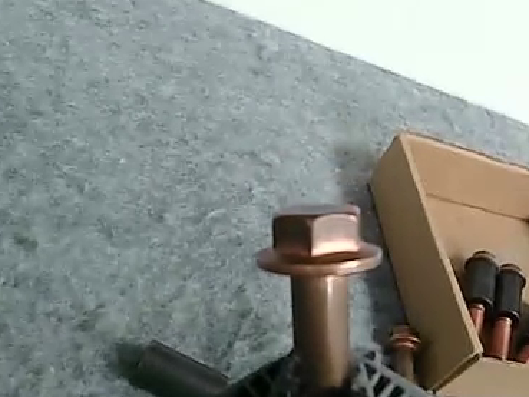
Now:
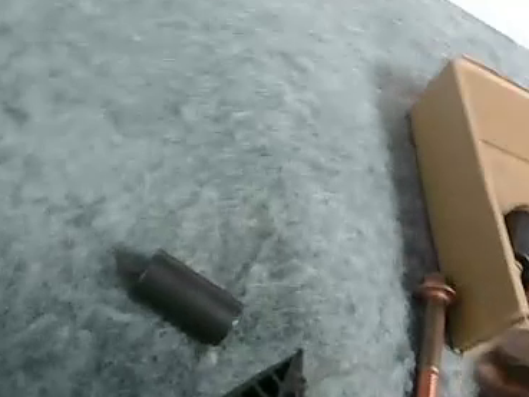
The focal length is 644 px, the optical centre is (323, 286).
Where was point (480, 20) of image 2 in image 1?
[432, 87]
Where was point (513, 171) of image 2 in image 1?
[473, 221]
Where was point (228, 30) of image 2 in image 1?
[200, 140]
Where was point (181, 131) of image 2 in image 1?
[165, 234]
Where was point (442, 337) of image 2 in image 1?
[412, 382]
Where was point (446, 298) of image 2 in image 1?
[413, 347]
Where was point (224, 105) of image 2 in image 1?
[201, 206]
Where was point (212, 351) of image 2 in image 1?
out of view
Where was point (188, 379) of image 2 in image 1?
out of view
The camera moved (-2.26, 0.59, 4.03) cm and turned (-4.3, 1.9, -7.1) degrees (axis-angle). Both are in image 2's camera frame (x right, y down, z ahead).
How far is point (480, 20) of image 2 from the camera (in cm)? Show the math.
Same point in image 1: (432, 87)
Lens distortion: small
With the camera's turn undone = (432, 87) rotated by (4.3, -1.9, 7.1) degrees = (440, 48)
Shift in x = 440 - 480 = -40 px
Pixels from centre = 440 - 323 = 117 px
Depth = (focal length × move right - pixels from centre × move ahead) / shift = (644 × (-2.26) - 117 × 4.03) / (-40) = (-1455.44 - 471.51) / (-40) = -1926.95 / (-40) = 48.2 cm
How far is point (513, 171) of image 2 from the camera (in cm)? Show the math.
Same point in image 1: (473, 221)
Lens distortion: small
With the camera's turn undone = (473, 221) rotated by (4.3, -1.9, 7.1) degrees = (462, 190)
Shift in x = 462 - 513 = -51 px
Pixels from centre = 462 - 323 = 139 px
Depth = (focal length × move right - pixels from centre × move ahead) / shift = (644 × (-2.26) - 139 × 4.03) / (-51) = (-1455.44 - 560.17) / (-51) = -2015.61 / (-51) = 39.5 cm
